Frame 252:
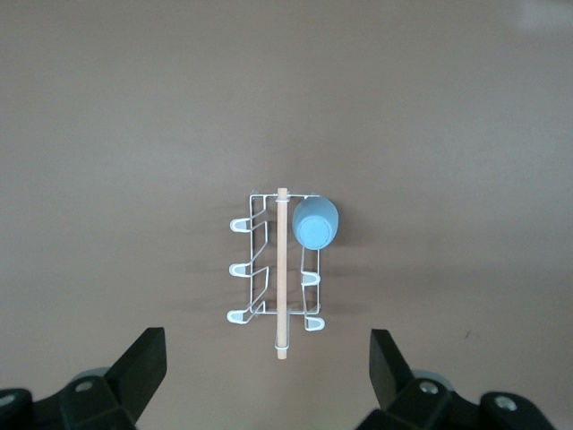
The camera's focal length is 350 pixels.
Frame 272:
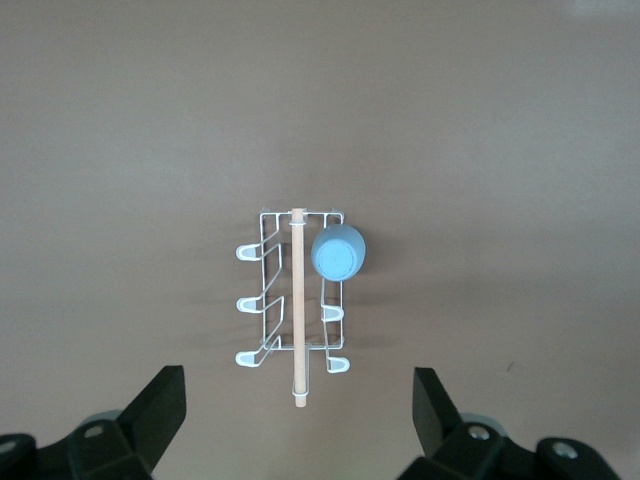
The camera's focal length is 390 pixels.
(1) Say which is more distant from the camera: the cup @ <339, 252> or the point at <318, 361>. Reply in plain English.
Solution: Seen from the camera, of the cup @ <339, 252> and the point at <318, 361> the further one is the point at <318, 361>.
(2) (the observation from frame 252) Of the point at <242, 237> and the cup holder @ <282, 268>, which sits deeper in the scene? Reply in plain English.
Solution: Of the point at <242, 237> and the cup holder @ <282, 268>, the more remote from the camera is the point at <242, 237>.
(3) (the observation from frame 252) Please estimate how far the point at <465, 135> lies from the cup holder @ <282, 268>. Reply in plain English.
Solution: Measured point to point, the point at <465, 135> and the cup holder @ <282, 268> are 43.1cm apart.
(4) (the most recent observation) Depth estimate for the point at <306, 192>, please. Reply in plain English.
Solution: The image puts the point at <306, 192> at a depth of 62.6cm.
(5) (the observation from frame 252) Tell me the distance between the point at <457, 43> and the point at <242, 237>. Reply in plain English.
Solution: The point at <457, 43> and the point at <242, 237> sit about 53.7cm from each other.
